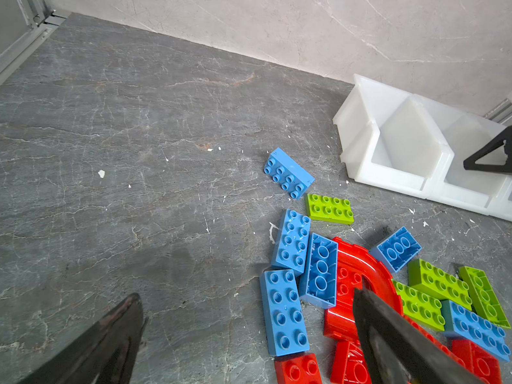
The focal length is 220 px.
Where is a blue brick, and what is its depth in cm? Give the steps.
Location: (287, 173)
Edges: (268, 158), (305, 190)
Span in the image = sqrt((305 - 268)**2 + (190 - 158)**2) = 49 px
Real span ~ 6.1 cm
Distance from the camera = focal length * real span / span in the image = 220 * 6.1 / 49 = 27.4 cm
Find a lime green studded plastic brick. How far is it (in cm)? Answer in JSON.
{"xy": [429, 279], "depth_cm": 26.3}
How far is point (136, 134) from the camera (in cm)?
28.5
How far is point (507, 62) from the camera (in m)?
0.547
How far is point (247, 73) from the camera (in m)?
0.431
